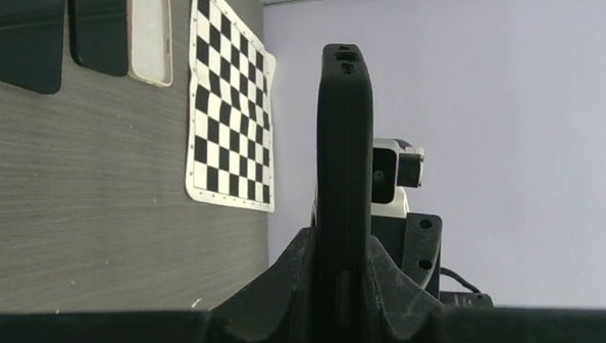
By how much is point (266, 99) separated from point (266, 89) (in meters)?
0.022

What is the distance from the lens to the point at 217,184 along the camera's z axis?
0.692 m

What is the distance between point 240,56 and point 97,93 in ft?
1.250

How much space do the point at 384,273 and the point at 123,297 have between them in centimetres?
44.4

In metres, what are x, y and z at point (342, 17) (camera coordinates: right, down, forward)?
(0.084, -0.320, 0.924)

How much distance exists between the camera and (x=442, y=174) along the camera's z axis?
847 millimetres

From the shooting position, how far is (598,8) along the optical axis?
78.2cm

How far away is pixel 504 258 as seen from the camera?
31.63 inches

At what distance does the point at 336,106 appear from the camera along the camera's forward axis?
10.2 cm

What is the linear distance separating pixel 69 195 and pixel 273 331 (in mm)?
412

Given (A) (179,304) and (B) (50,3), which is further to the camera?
(A) (179,304)

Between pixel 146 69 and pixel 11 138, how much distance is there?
0.647ft

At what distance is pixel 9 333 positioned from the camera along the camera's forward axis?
0.035m

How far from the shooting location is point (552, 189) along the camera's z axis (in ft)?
2.580

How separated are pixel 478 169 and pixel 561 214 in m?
0.172

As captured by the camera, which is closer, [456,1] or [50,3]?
[50,3]

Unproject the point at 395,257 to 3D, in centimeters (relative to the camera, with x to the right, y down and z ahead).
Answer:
(5.6, 5.2, 26.1)

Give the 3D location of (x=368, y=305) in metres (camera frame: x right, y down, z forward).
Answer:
(0.013, 0.026, 0.084)

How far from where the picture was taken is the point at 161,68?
0.565 m

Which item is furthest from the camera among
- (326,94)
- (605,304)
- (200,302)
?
(605,304)

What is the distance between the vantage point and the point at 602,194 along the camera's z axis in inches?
29.95

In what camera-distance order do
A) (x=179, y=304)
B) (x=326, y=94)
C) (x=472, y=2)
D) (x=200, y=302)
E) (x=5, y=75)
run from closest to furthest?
1. (x=326, y=94)
2. (x=5, y=75)
3. (x=179, y=304)
4. (x=200, y=302)
5. (x=472, y=2)
